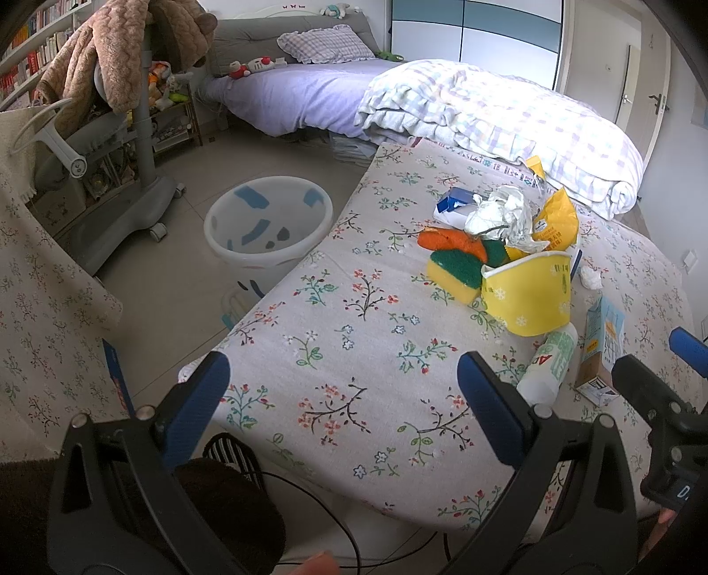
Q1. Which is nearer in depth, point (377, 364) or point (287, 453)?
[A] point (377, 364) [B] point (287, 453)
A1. B

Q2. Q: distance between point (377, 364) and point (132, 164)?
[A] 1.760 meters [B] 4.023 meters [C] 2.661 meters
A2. A

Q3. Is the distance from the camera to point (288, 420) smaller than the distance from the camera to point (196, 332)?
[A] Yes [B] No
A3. A

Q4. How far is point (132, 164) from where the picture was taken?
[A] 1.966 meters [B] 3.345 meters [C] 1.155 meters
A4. C

